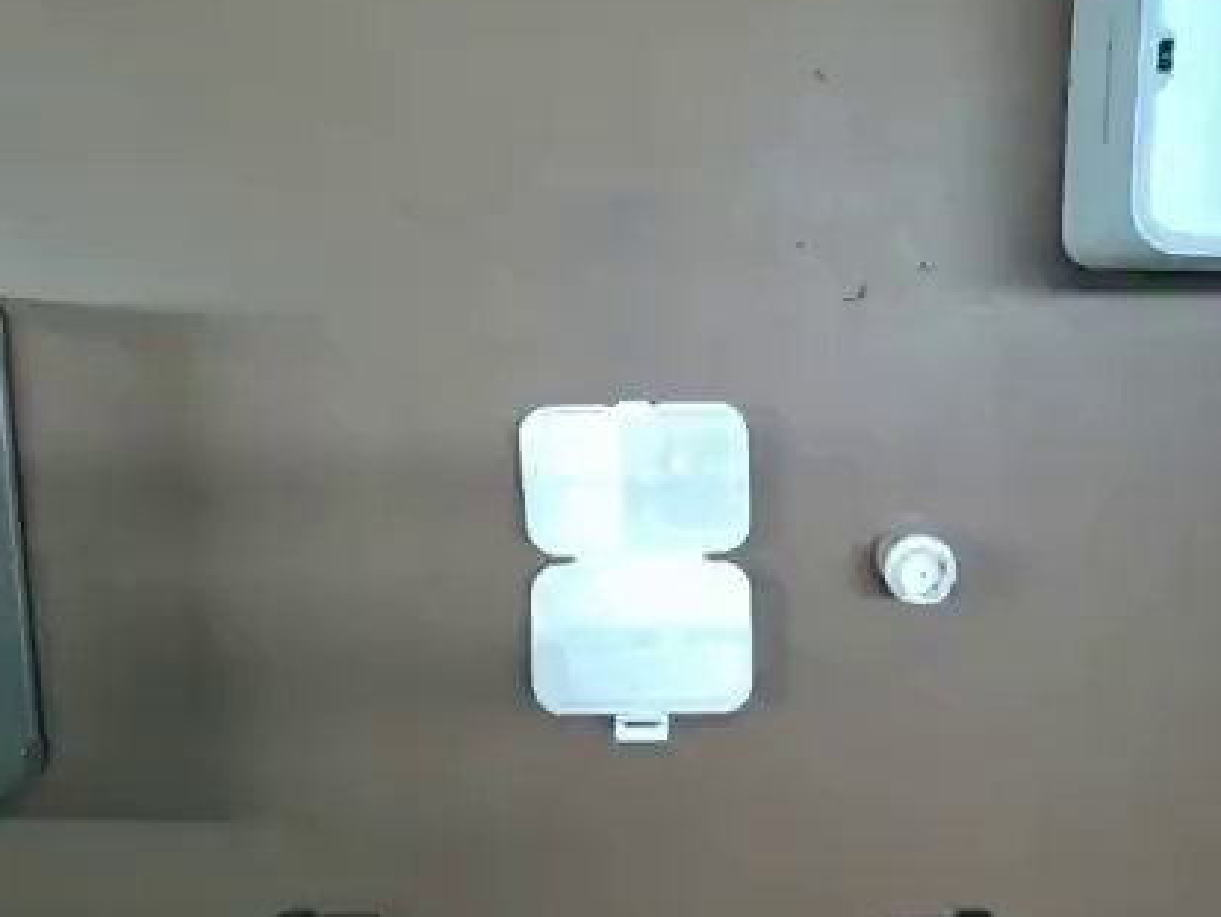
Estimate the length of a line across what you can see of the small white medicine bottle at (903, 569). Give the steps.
Real span: about 3.9 cm
Endpoints: (874, 569), (957, 569)
Span in pixels = 957 - 874 = 83 px
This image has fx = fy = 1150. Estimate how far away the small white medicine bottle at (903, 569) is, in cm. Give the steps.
Depth = focal length * real span / span in pixels = 1150 * 3.9 / 83 = 54.0 cm
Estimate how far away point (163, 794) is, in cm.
60.9
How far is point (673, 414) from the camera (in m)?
0.543
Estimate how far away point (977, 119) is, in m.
0.540
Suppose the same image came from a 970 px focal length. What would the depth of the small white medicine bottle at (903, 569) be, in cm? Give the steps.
Depth = focal length * real span / span in pixels = 970 * 3.9 / 83 = 45.6 cm
